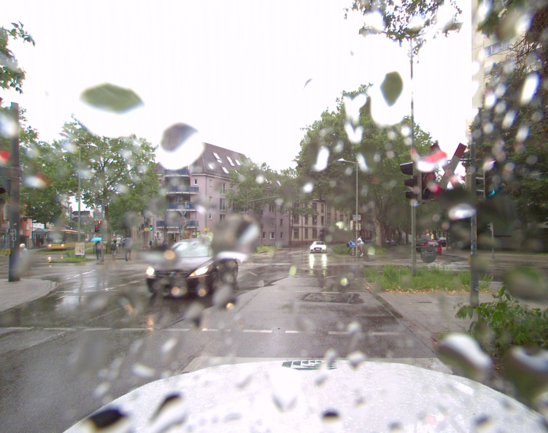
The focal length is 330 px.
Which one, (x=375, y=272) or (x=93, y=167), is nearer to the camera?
(x=375, y=272)

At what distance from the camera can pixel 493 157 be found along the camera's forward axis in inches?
252

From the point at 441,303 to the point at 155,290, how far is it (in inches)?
267

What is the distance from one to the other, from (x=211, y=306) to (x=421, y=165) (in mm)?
5441

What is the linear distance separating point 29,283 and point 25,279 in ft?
5.54

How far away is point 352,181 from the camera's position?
1469 inches

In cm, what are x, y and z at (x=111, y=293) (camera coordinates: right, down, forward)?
(-449, 214, 951)

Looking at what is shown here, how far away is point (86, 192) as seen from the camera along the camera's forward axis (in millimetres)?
34978

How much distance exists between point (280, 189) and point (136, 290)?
189 feet

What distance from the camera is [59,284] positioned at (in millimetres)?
12559

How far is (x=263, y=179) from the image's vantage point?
5985 cm

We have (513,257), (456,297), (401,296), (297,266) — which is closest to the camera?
(513,257)

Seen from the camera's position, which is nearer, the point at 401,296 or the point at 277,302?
the point at 277,302

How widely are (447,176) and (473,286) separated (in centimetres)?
409

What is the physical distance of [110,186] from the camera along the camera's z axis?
38405 mm

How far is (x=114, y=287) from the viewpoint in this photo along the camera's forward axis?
420 inches

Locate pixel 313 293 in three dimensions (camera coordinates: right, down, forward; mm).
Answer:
(1068, 2025, 8563)

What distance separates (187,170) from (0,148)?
155 feet

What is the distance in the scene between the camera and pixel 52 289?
36.1ft

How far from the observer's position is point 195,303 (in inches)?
338

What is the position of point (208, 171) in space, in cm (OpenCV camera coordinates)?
(-1052, -714, 5564)

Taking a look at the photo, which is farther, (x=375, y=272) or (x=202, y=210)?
(x=202, y=210)

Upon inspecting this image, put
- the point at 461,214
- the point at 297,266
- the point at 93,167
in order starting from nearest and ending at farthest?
the point at 297,266, the point at 461,214, the point at 93,167
